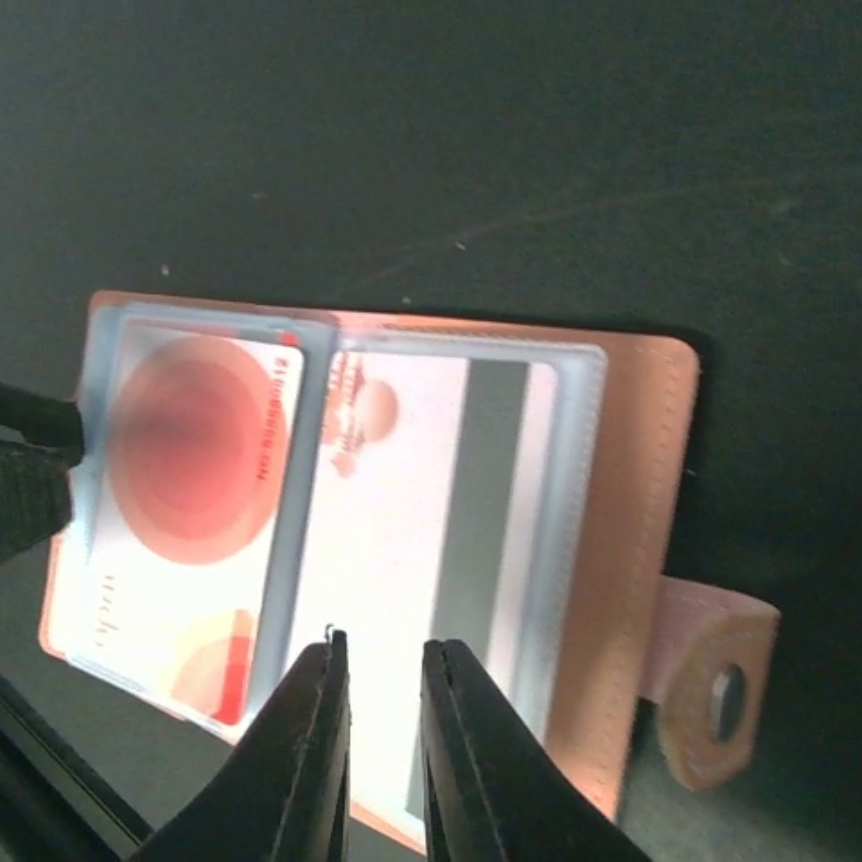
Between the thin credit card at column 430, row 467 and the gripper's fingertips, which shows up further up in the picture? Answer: the thin credit card at column 430, row 467
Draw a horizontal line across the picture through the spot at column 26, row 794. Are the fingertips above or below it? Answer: above
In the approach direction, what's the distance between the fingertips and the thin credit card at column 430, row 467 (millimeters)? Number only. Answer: 47
